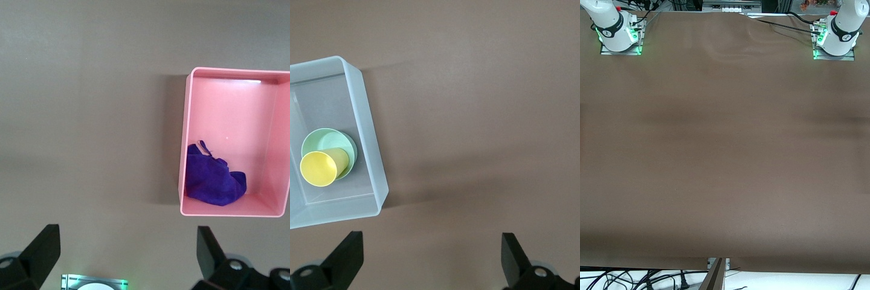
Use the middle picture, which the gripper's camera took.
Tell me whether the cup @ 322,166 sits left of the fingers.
yes
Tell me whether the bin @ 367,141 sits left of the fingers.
yes
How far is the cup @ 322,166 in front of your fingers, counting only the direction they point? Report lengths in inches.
13.3 in
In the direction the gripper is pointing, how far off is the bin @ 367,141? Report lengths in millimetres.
322 mm
